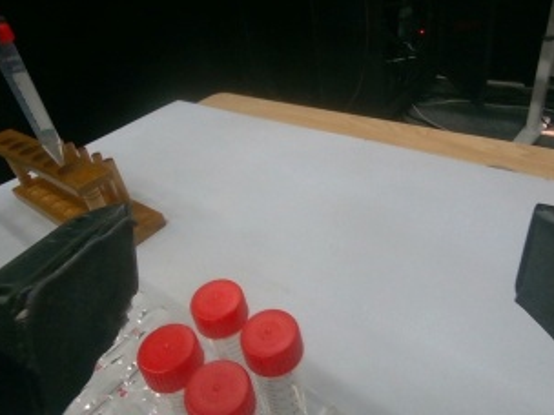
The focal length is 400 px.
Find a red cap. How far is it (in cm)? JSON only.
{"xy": [168, 357], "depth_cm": 13.1}
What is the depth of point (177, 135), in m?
0.60
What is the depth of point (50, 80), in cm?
104.1
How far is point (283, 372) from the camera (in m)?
0.13
